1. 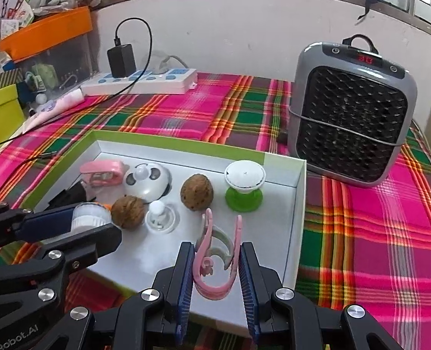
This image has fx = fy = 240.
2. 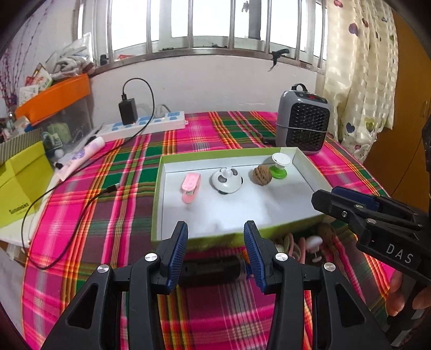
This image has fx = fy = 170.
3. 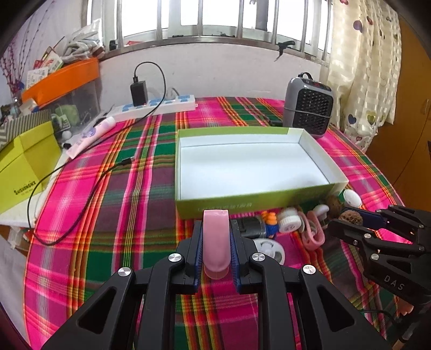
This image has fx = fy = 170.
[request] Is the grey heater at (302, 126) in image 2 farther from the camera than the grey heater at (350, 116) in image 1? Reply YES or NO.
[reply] YES
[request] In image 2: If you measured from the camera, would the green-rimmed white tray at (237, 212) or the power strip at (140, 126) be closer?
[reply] green-rimmed white tray
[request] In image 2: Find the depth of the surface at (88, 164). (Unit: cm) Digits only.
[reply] 29.3
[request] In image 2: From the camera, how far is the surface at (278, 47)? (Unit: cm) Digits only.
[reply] 44.8
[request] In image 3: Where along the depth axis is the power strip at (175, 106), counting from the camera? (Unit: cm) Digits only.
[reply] 38.4
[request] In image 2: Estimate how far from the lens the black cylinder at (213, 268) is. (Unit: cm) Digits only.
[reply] 13.7
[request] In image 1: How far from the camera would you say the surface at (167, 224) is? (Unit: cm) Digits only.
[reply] 18.2
